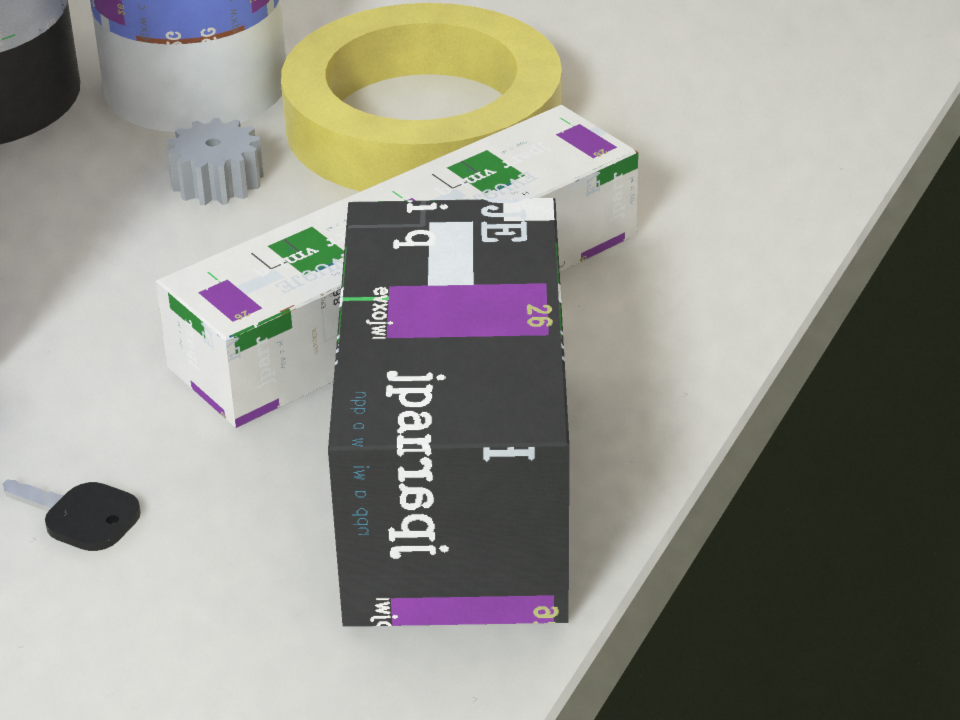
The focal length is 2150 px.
(1) How far back from the lens is the gear at pixel <215, 161>? Answer in a sentence.
Solution: From where the picture was taken, the gear at pixel <215, 161> is about 0.812 m away.
(2) Estimate how far from the lens the point at <919, 443> is. Answer in a sentence.
Solution: The point at <919, 443> appears at a camera distance of 1.321 m.
(3) What's the camera's distance to the box at pixel <451, 415>? Answer in a sentence.
Solution: The distance between the camera and the box at pixel <451, 415> comes out to 0.605 m.
(4) Which of the two, the point at <513, 31> or the key at pixel <82, 512>, is further from the camera? Answer in a sentence.
Solution: When the point at <513, 31> and the key at pixel <82, 512> are compared by camera distance, the farther is the point at <513, 31>.
(5) How far off is the point at <319, 443> from whoever took this picture? Answer in a sentence.
Solution: The camera sees the point at <319, 443> at a depth of 0.705 m.
(6) Camera-wise, the point at <636, 675> or the point at <455, 20>, which is closer? Answer in a sentence.
Solution: Between the point at <636, 675> and the point at <455, 20>, the one more in the foreground is the point at <455, 20>.
(7) Which object, the point at <579, 342> or the point at <451, 324>, has more distance to the camera? Answer in a sentence.
Solution: Comparing how far the point at <579, 342> and the point at <451, 324> are from the camera, the farther is the point at <579, 342>.
